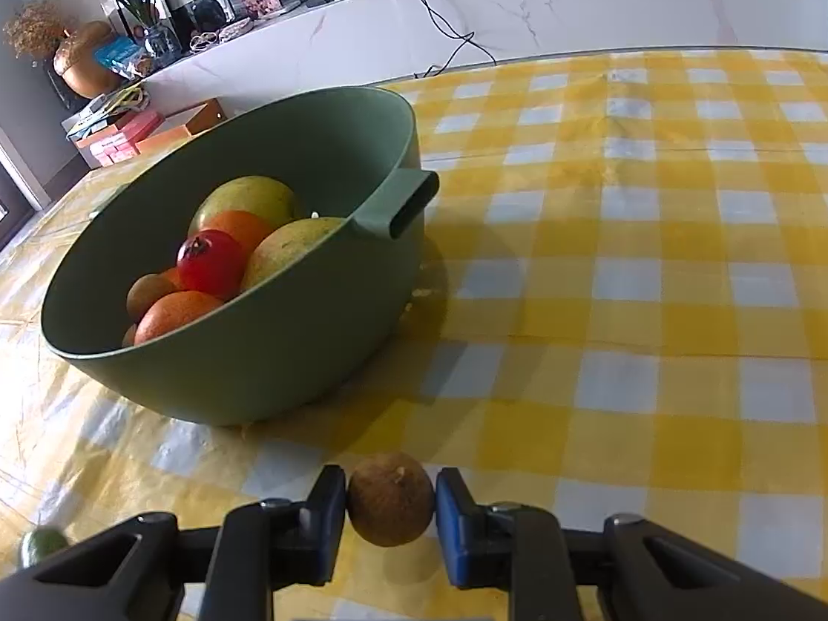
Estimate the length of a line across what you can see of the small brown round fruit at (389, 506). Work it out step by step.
True size ≈ 2.4 cm
Edge pixels: (389, 453), (389, 547)
Size in pixels = 547 − 453 = 94 px
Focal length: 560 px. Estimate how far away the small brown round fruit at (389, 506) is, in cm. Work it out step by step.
Distance from the camera = focal length × true size / size in pixels = 560 × 2.4 / 94 = 14.3 cm
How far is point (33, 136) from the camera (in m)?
2.187
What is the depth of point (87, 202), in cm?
58.5
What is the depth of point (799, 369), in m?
0.166
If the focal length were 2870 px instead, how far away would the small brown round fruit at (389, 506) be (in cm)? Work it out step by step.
Distance from the camera = focal length × true size / size in pixels = 2870 × 2.4 / 94 = 73.3 cm
